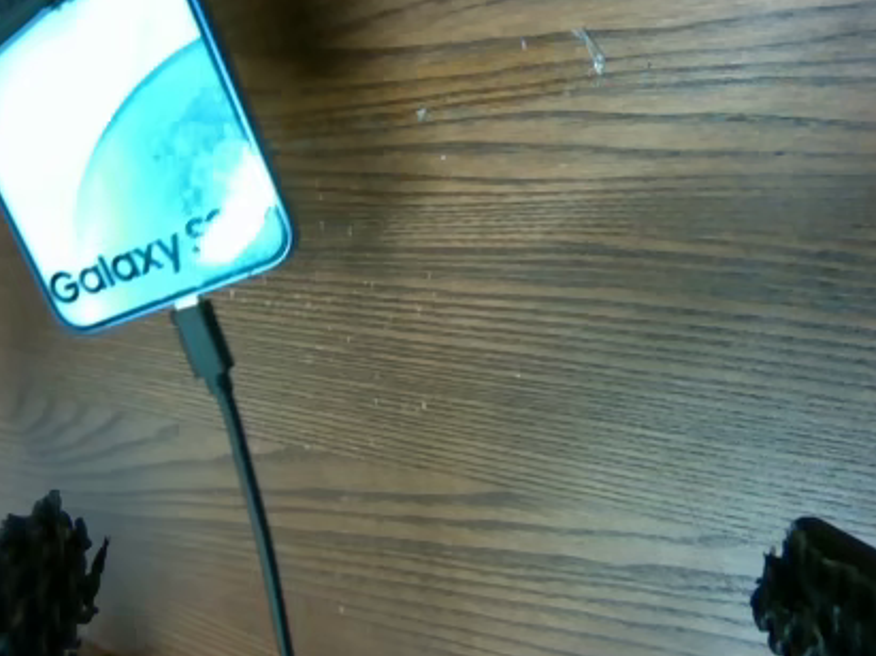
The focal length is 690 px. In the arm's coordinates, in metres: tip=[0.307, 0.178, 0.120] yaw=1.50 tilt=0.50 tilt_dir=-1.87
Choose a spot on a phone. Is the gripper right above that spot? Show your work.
Phone: at (99, 107)
Spot straight below the gripper: (657, 292)
Gap right in the picture ≈ -0.125 m
Gap up in the picture ≈ 0.054 m
Picture right, in the arm's axes = (cos(yaw), sin(yaw)) = (cos(1.50), sin(1.50)) = (0.071, 0.997)
Picture up, in the arm's axes = (-sin(yaw), cos(yaw)) = (-0.997, 0.071)
Move = gap right × picture right + gap up × picture up = -0.125 × (0.071, 0.997) + 0.054 × (-0.997, 0.071) = (-0.063, -0.121) m
Goal = tip + move = (0.307, 0.178) + (-0.063, -0.121) = (0.244, 0.057) m
Length of the move = √((-0.063)² + (-0.121)²) = 0.136 m
Lined up (within 0.02 m)? 0.136 ≥ 0.02, so no
